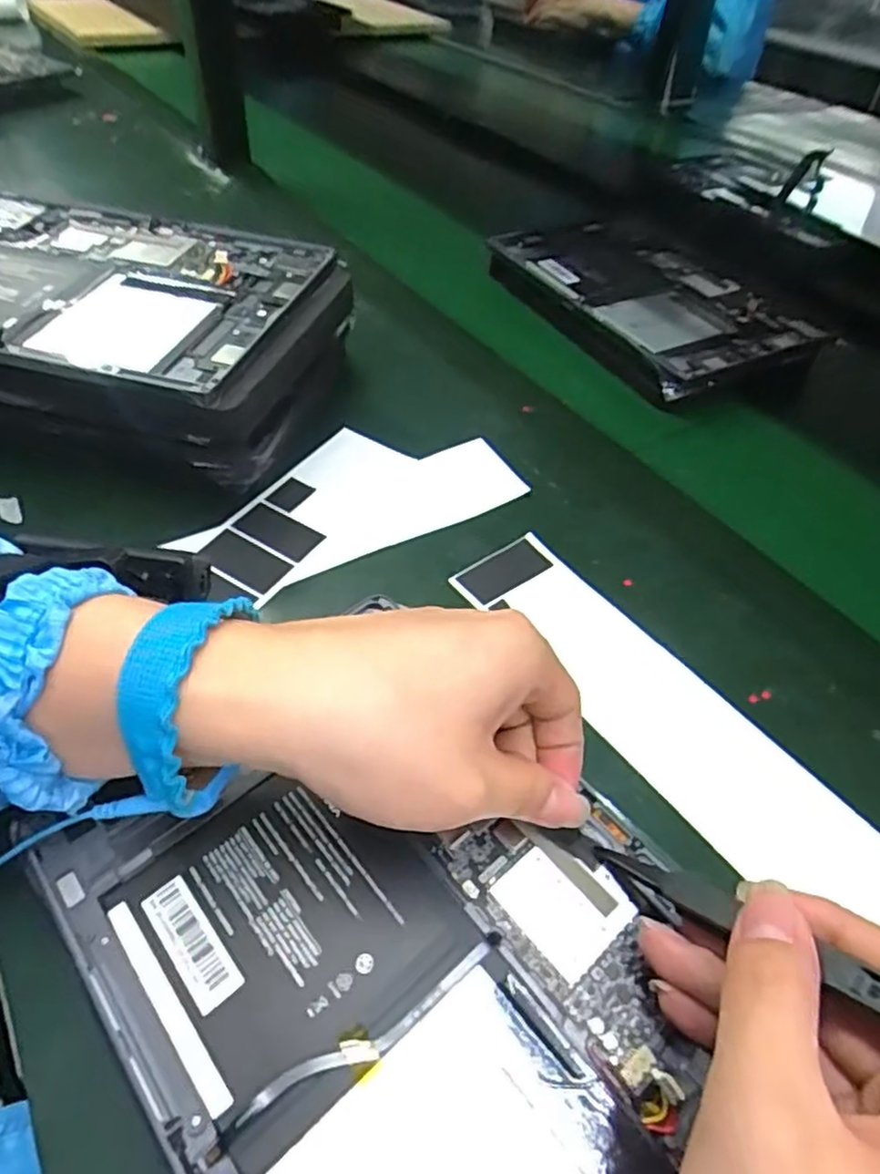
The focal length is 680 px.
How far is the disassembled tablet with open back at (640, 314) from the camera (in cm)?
55.9
